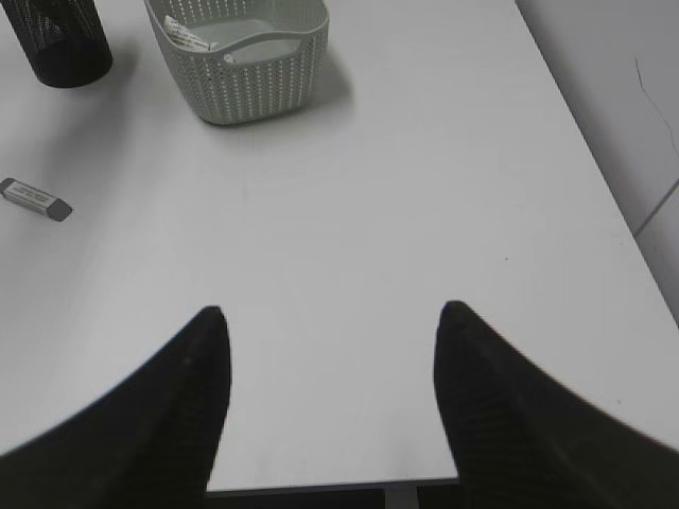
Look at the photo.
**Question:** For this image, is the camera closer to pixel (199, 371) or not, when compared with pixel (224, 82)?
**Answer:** Yes.

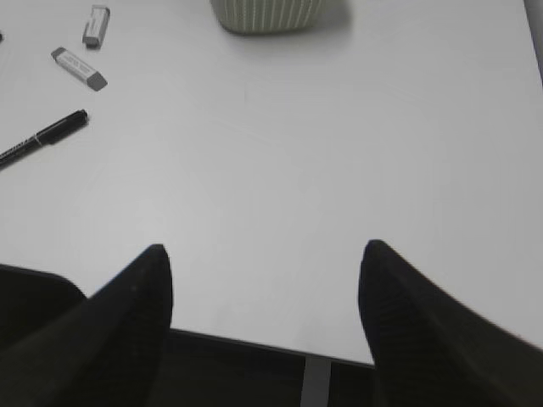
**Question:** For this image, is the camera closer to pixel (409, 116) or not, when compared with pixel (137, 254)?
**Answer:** No.

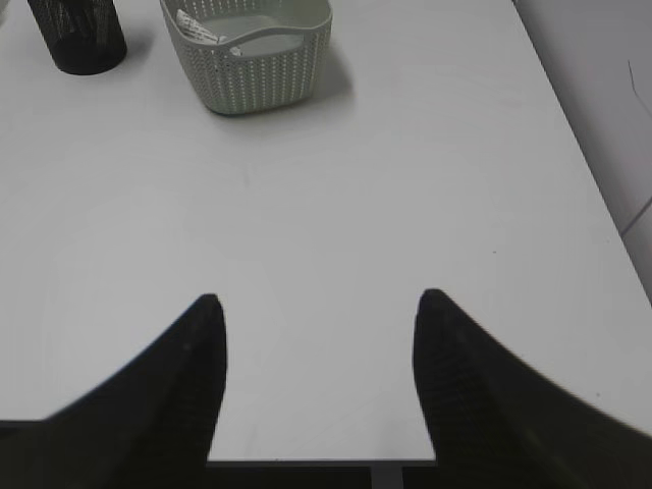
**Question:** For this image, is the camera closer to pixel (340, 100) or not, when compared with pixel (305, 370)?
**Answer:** No.

